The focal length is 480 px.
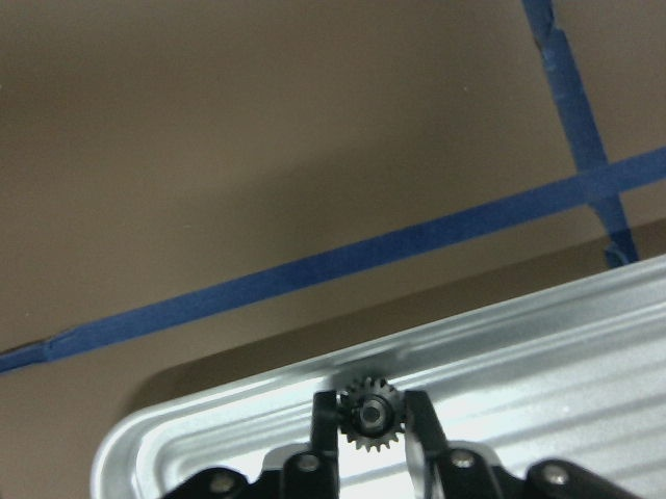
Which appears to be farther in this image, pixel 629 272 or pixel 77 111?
pixel 77 111

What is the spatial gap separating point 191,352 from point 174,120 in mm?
84

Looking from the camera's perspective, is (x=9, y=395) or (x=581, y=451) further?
(x=9, y=395)

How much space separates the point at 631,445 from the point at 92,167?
20.8 cm

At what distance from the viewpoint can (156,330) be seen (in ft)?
0.573

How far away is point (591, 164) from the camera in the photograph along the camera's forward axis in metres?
0.157

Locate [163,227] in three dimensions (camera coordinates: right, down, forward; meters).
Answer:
(-0.062, -0.008, 0.175)

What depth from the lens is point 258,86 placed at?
0.171m

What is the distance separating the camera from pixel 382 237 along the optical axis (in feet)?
0.541

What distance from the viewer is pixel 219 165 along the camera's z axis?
17.3 cm

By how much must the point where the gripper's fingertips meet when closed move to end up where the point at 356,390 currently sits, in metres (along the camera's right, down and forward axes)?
(-0.005, -0.015, -0.012)

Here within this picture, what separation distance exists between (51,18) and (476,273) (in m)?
0.182

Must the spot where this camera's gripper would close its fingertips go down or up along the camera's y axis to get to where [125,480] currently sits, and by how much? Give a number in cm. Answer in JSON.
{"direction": "down", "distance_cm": 2.1}

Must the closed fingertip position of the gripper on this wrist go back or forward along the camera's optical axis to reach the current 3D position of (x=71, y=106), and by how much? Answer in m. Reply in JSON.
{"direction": "forward", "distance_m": 0.020}

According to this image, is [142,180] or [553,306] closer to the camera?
[553,306]

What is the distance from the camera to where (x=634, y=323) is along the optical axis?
0.503 feet

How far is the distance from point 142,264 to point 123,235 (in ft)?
0.042

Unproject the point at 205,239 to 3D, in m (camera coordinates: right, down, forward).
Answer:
(-0.046, -0.004, 0.173)

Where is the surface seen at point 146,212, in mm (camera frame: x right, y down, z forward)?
(-69, -13, 176)

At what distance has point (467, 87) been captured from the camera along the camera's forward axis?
0.162 metres

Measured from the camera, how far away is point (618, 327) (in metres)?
0.154

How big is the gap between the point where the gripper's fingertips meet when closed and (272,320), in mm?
48

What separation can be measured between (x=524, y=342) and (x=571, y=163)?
60 millimetres

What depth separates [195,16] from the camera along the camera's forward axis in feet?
0.572

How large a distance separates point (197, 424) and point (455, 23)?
6.33 inches
